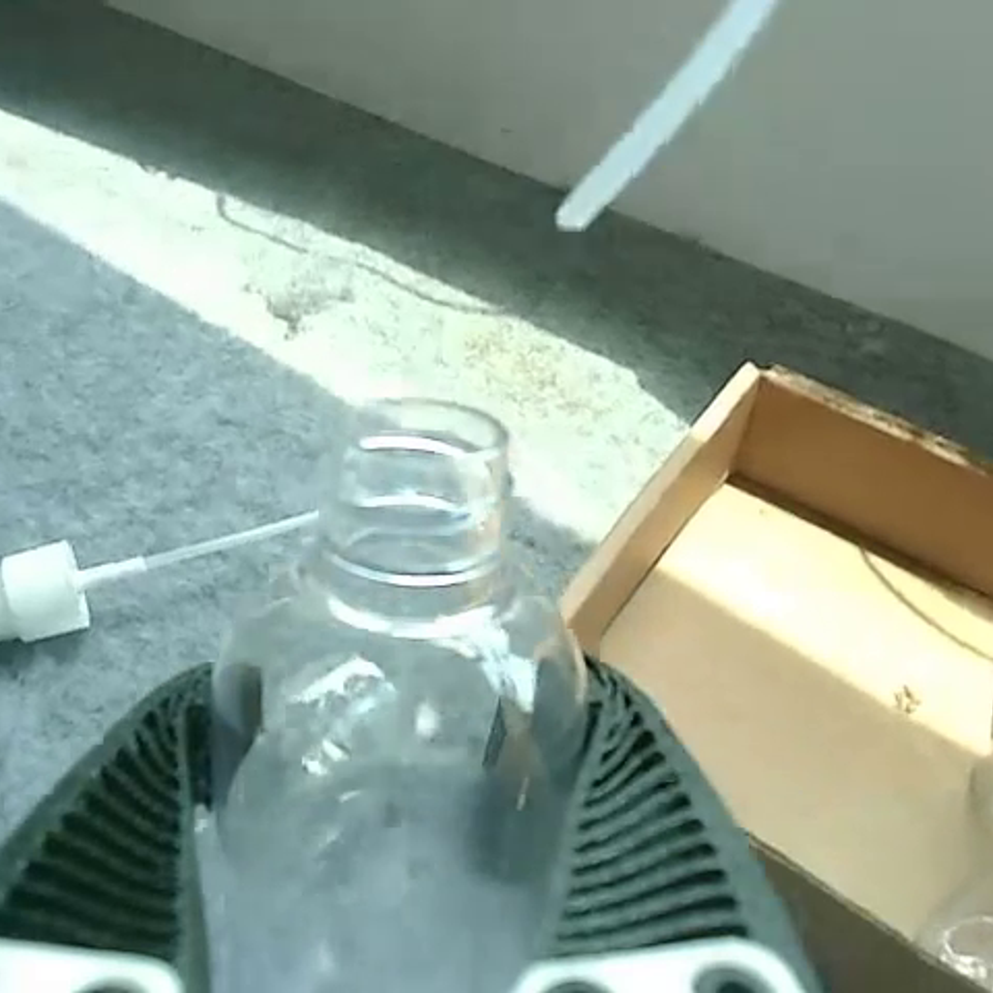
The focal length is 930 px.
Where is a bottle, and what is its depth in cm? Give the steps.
Location: (398, 702)
Opposite edges: (214, 696), (584, 696)
Size in pixels = 584 − 214 = 370 px
True size ≈ 4.4 cm
Distance from the camera = focal length × true size / size in pixels = 930 × 4.4 / 370 = 11.1 cm
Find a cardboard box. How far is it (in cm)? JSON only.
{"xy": [818, 588], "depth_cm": 28.1}
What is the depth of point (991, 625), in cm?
27.6
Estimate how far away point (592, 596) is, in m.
0.223
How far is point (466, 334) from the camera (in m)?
0.362
